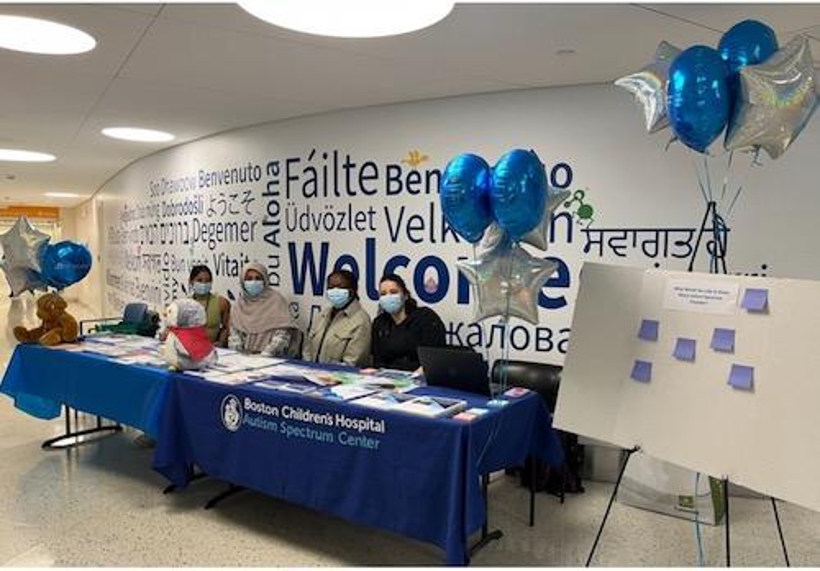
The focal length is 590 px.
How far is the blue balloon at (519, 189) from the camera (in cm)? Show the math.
Edges: (518, 148), (521, 240)
Real size ≈ 35.5 cm
Apparent size = √((521 − 518)² + (240 − 148)²) = 92 px
Depth = focal length × real size / apparent size = 590 × 35.5 / 92 = 227.7 cm
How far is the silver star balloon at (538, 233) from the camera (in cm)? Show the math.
Edges: (478, 250), (570, 193)
Real size ≈ 45.7 cm
Apparent size = √((570 − 478)² + (250 − 193)²) = 108 px
Depth = focal length × real size / apparent size = 590 × 45.7 / 108 = 249.7 cm
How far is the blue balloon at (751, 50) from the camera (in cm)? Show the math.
Edges: (720, 56), (773, 30)
Real size ≈ 21.0 cm
Apparent size = √((773 − 720)² + (56 − 30)²) = 59 px
Depth = focal length × real size / apparent size = 590 × 21.0 / 59 = 210.0 cm
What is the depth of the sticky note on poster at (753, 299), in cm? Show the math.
Edges: (741, 300), (768, 300)
Real size ≈ 9.2 cm
Apparent size = 768 − 741 = 27 px
Depth = focal length × real size / apparent size = 590 × 9.2 / 27 = 201.0 cm
